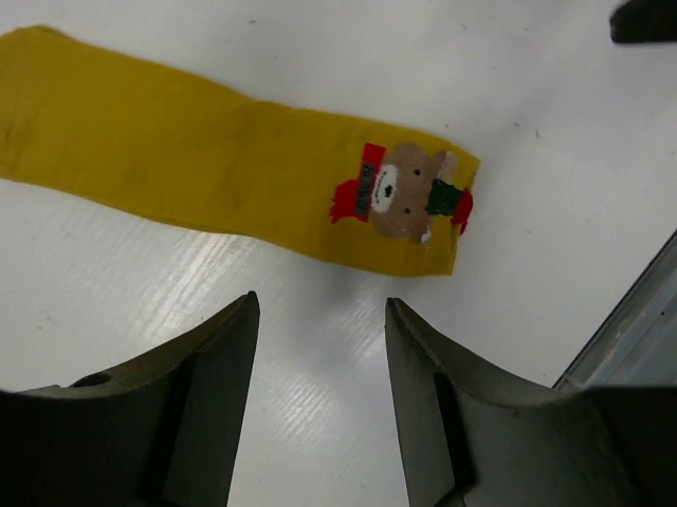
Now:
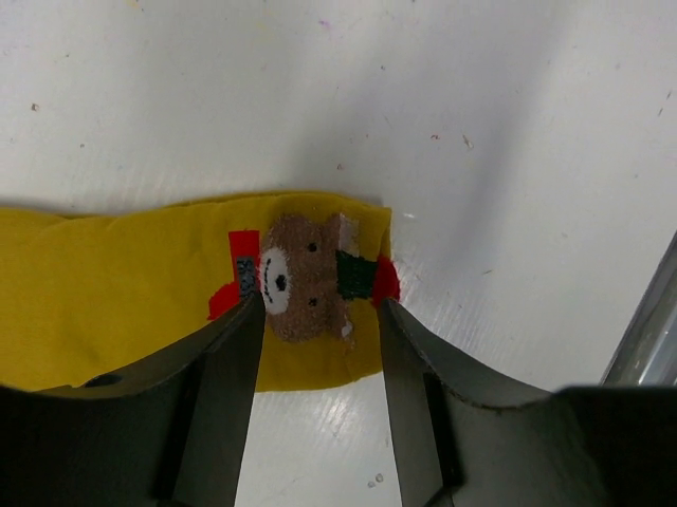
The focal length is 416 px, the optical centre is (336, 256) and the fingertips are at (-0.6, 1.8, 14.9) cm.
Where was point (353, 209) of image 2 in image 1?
[457, 151]
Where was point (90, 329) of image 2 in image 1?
[244, 183]
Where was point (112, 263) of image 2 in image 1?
[279, 139]
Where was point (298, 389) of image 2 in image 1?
[381, 272]
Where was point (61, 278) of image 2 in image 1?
[239, 139]
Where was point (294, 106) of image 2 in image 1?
[430, 76]
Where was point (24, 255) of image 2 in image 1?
[221, 115]
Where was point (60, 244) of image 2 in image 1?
[248, 115]
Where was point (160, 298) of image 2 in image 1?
[303, 175]
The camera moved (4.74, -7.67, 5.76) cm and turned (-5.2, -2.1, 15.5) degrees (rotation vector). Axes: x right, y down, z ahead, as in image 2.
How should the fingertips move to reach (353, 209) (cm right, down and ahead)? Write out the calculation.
Same point in image 1: (457, 151)
Lens distortion: small
Without the rotation = (457, 151) rotated by (5.2, 2.1, -15.5) degrees = (438, 77)
Parallax in y = 77 - 209 = -132 px
Pixels from centre = 77 - 256 = -179 px
Depth = (focal length · move down - pixels from centre · move ahead) / parallax = (416 · (-7.67) - (-179) · 5.76) / (-132) = (-3190.72 - (-1031.04)) / (-132) = -2159.68 / (-132) = 16.4 cm
Right of the camera = (x - centre x) · depth / focal length = (353 - 336) · 16.4 / 416 = 0.7 cm
Down from the camera = (y - centre y) · depth / focal length = (209 - 256) · 16.4 / 416 = -1.9 cm
Offset = (right, down, depth) - fingertips = (0.7, -1.9, 16.4) - (-0.6, 1.8, 14.9) = (1.3, -3.7, 1.5) cm
If I closed now, would that point be between the fingertips? no
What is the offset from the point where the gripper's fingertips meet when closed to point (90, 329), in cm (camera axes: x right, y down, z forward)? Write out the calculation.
Same point in image 1: (244, 183)
Lens distortion: small
Without the rotation = (244, 183) rotated by (5.2, 2.1, -15.5) degrees = (237, 170)
Parallax in y = 170 - 329 = -159 px
Pixels from centre = 170 - 256 = -86 px
Depth = (focal length · move down - pixels from centre · move ahead) / parallax = (416 · (-7.67) - (-86) · 5.76) / (-159) = (-3190.72 - (-495.36)) / (-159) = -2695.36 / (-159) = 17.0 cm
Right of the camera = (x - centre x) · depth / focal length = (90 - 336) · 17.0 / 416 = -10.1 cm
Down from the camera = (y - centre y) · depth / focal length = (329 - 256) · 17.0 / 416 = 3.0 cm
Offset = (right, down, depth) - fingertips = (-10.1, 3.0, 17.0) - (-0.6, 1.8, 14.9) = (-9.5, 1.2, 2.1) cm
If I closed now, would that point be between the fingertips? no
